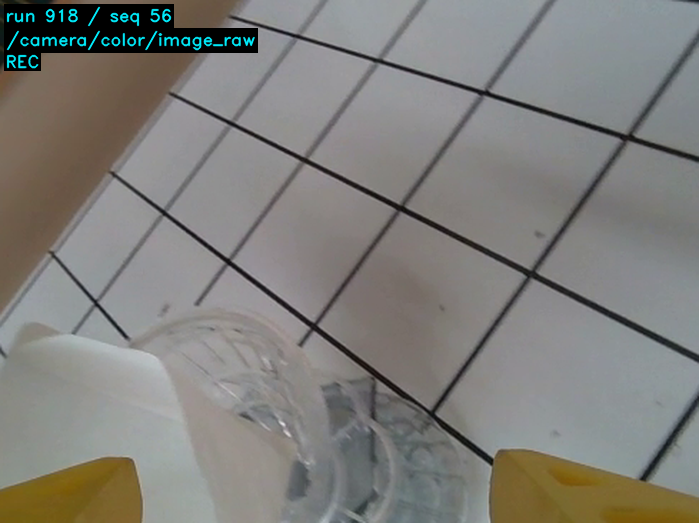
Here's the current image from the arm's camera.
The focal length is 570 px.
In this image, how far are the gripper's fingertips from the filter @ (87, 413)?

0.071 m

